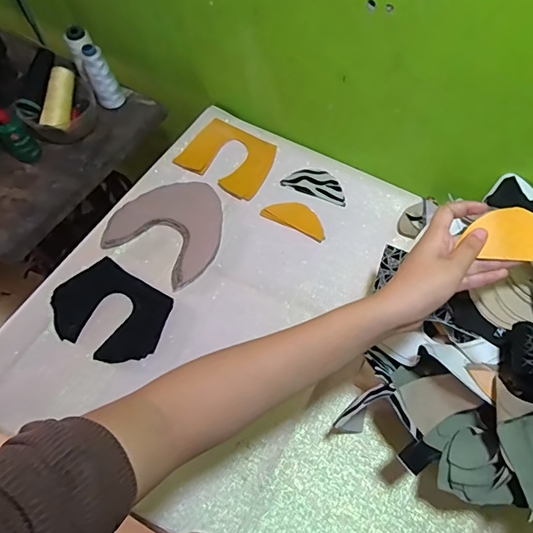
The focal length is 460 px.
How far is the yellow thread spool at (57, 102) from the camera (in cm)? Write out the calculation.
Endpoints: (67, 68), (53, 127)
Actual size ≈ 10.6 cm
Size in the image = √((67 − 53)² + (127 − 68)²) = 61 px
Distance from the camera = focal length × actual size / size in the image = 460 × 10.6 / 61 = 79.9 cm
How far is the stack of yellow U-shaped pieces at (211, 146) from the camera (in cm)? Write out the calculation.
Endpoints: (194, 137), (266, 177)
Actual size ≈ 14.4 cm
Size in the image = √((266 − 194)² + (177 − 137)²) = 82 px
Distance from the camera = focal length × actual size / size in the image = 460 × 14.4 / 82 = 80.8 cm
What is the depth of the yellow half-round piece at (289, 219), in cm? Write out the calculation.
Endpoints: (262, 209), (324, 237)
Actual size ≈ 11.3 cm
Size in the image = √((324 − 262)² + (237 − 209)²) = 68 px
Distance from the camera = focal length × actual size / size in the image = 460 × 11.3 / 68 = 76.4 cm
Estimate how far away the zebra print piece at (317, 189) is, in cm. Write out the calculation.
Endpoints: (280, 181), (346, 204)
Actual size ≈ 12.1 cm
Size in the image = √((346 − 280)² + (204 − 181)²) = 70 px
Distance from the camera = focal length × actual size / size in the image = 460 × 12.1 / 70 = 79.5 cm
